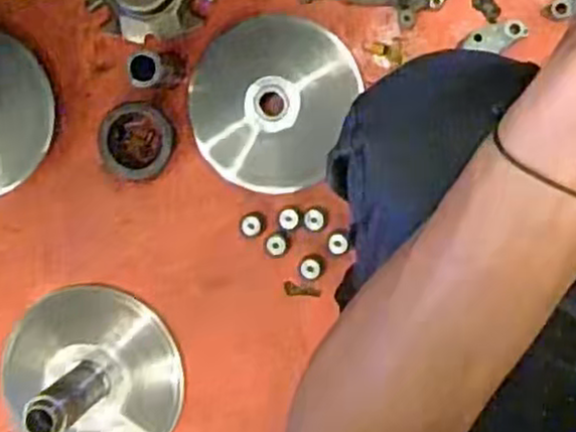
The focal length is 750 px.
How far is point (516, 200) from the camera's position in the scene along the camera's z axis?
252mm

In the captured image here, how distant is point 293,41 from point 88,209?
268 mm

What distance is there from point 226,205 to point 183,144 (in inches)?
2.79

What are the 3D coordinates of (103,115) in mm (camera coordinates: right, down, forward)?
(-173, -96, 713)

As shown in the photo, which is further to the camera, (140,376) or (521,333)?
(140,376)

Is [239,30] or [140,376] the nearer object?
[239,30]

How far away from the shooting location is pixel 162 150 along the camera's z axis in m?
0.717

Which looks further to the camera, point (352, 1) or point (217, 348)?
point (217, 348)

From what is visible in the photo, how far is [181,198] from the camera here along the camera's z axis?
0.733 meters

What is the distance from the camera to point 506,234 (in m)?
0.257

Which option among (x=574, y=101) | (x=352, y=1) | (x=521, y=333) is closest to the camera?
(x=574, y=101)

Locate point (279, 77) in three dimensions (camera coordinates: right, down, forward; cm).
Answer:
(-0.8, -12.5, 66.8)

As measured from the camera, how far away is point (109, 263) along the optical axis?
77.4 cm

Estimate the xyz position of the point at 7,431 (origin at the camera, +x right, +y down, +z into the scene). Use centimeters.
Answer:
(-29.2, 22.3, 83.9)

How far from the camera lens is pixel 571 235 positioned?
0.835 ft

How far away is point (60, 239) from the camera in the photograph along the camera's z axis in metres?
0.769

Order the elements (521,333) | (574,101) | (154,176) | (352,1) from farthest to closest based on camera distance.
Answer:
(154,176), (352,1), (521,333), (574,101)

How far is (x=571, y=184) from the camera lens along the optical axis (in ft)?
0.794

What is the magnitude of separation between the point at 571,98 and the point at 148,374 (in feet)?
2.048

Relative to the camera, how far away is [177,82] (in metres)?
0.693

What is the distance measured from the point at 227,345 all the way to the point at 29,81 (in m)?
0.315

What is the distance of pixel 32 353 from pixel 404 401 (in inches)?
23.33

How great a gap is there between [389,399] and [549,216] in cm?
10.5
